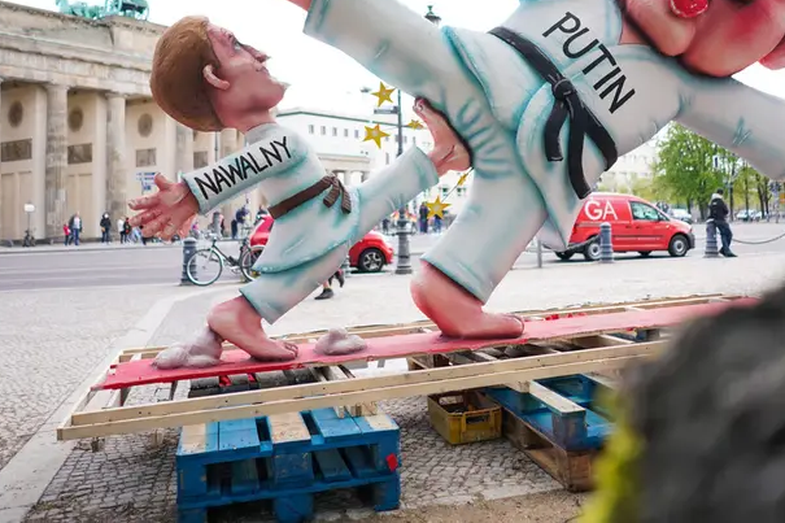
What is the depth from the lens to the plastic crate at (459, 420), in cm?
370.5
